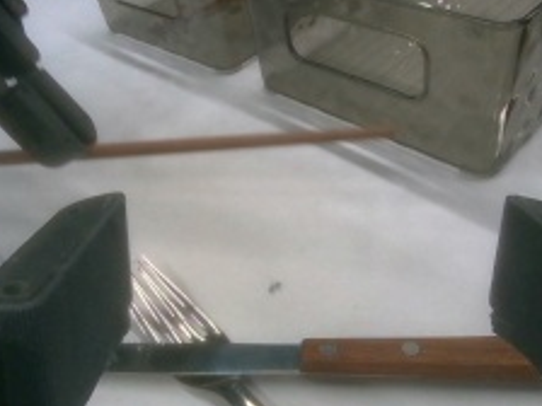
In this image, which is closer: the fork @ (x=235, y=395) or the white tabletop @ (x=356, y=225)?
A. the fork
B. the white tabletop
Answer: A
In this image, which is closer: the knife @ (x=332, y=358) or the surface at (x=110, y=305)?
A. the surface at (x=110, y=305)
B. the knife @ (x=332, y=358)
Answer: A
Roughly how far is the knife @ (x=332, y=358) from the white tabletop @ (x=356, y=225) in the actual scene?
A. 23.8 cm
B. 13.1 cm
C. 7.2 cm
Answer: C
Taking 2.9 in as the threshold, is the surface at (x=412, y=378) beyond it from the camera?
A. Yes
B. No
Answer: A
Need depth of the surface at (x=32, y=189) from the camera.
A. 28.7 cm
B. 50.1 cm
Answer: A
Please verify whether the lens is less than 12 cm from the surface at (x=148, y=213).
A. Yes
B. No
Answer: B
